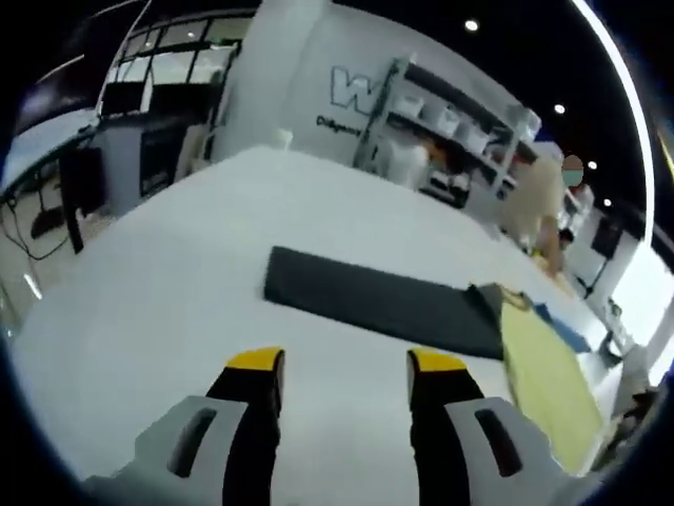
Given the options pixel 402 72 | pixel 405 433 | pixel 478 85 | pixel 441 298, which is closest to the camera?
pixel 405 433

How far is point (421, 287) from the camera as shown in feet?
0.988

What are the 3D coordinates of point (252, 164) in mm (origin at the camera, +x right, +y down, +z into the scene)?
(-245, -241, 540)

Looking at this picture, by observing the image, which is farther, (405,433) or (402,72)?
(402,72)

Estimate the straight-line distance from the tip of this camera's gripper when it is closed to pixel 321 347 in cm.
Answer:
6.1

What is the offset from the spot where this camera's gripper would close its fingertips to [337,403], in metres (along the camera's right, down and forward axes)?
(-0.001, 0.057, 0.012)

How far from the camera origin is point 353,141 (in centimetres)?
238.2

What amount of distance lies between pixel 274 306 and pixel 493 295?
384mm

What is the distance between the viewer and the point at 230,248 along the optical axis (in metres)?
0.239

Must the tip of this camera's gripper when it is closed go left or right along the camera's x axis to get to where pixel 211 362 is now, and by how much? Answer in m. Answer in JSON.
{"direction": "left", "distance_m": 0.092}

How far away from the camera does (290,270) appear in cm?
23.6

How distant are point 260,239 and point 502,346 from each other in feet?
1.191

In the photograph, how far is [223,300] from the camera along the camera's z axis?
0.584 feet

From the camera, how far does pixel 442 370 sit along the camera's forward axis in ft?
0.248

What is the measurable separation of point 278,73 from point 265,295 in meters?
2.438

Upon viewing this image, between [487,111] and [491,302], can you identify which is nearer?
[491,302]

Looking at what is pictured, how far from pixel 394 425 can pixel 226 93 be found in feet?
8.150

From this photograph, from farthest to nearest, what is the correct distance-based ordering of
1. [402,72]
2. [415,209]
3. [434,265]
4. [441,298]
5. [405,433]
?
[402,72] → [415,209] → [434,265] → [441,298] → [405,433]

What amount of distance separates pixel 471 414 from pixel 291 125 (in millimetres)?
2664

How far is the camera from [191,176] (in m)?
0.368

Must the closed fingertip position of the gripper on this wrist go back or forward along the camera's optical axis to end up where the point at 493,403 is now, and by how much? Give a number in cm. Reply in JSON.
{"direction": "back", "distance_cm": 7.6}

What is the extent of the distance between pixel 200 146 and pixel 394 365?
99.71 inches

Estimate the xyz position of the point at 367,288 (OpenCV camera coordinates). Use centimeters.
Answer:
(2.8, 4.0, 25.8)

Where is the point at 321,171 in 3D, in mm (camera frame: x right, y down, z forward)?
(-68, -267, 691)

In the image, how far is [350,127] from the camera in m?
2.290

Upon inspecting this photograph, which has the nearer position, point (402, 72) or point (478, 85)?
point (402, 72)

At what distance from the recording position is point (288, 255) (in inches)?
10.06
